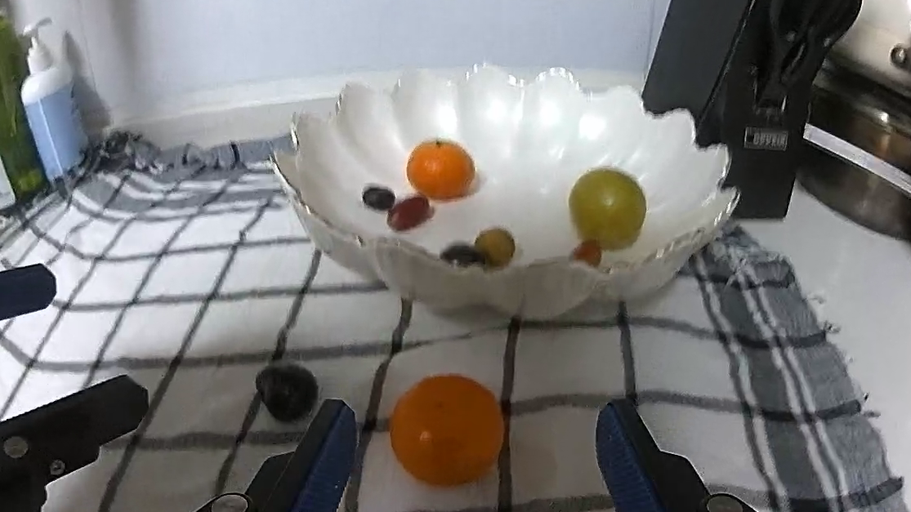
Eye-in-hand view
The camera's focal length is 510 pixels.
How wide do my fingers need to spread to hold the large orange at pixel column 448, row 426? 4.4cm.
Tell me how far into the scene the large orange at pixel column 448, row 426 sits, measured from the camera. 18.0cm.
